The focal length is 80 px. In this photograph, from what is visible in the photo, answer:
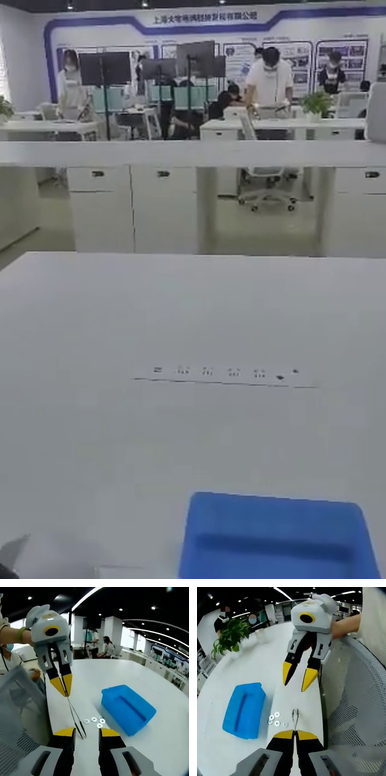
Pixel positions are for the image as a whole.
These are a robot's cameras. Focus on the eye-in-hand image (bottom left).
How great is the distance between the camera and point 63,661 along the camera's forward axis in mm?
160

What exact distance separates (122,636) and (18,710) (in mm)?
5454

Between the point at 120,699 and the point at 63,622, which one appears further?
the point at 120,699

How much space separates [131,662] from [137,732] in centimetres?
104.5

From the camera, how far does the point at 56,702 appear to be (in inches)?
10.02

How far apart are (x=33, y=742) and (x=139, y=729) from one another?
0.25 meters

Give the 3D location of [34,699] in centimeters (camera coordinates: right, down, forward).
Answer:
(-19.1, 5.6, 21.0)

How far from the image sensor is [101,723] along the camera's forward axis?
0.21 meters

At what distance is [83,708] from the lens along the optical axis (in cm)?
25.2

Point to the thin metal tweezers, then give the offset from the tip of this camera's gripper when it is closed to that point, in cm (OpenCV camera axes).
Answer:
(76,725), offset (-3.6, 4.4, 7.2)

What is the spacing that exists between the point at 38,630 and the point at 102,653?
2.30 meters

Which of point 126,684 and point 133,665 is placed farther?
point 133,665

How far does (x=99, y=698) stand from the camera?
1.009ft

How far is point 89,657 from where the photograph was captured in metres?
2.43

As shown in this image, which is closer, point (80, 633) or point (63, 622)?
point (63, 622)

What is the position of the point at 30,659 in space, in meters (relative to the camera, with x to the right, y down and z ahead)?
(-3.070, -1.185, 3.106)

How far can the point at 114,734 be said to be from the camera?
77 millimetres

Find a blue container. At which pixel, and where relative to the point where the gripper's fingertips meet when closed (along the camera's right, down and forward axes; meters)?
(128, 708), offset (0.131, 0.022, 0.149)

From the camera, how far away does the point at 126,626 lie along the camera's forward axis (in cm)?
418.7
